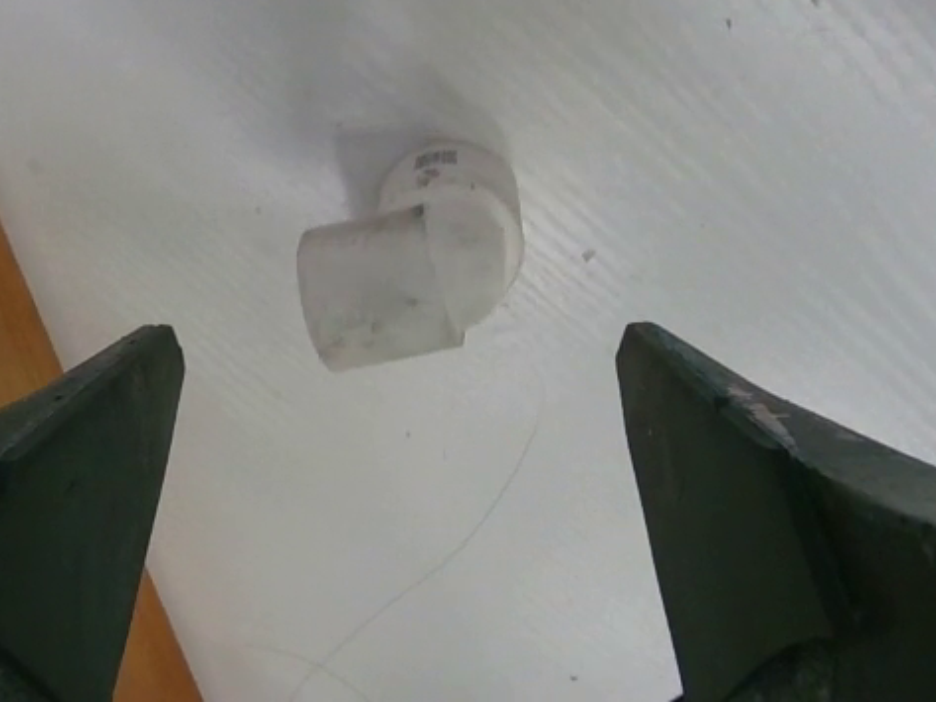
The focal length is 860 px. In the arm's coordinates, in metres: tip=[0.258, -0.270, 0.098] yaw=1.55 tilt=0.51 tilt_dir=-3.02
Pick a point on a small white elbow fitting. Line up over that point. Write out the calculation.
Small white elbow fitting: pixel (404, 271)
Where the gripper would land: (412, 259)
Offset right in the image ≈ -0.002 m
Offset up in the image ≈ -0.003 m
Image right, in the arm's axes = (cos(yaw), sin(yaw)) = (cos(1.55), sin(1.55)) = (0.021, 1.000)
Image up, in the arm's axes = (-sin(yaw), cos(yaw)) = (-1.000, 0.021)
Move = offset right × image right + offset up × image up = -0.002 × (0.021, 1.000) + (-0.003) × (-1.000, 0.021) = (0.003, -0.002) m
New position = tip + move = (0.258, -0.270) + (0.003, -0.002) = (0.261, -0.272) m
Length of the move = √(0.003² + (-0.002)²) = 0.004 m
Lined up before moving (within 0.02 m)? 0.004 < 0.02, so yes
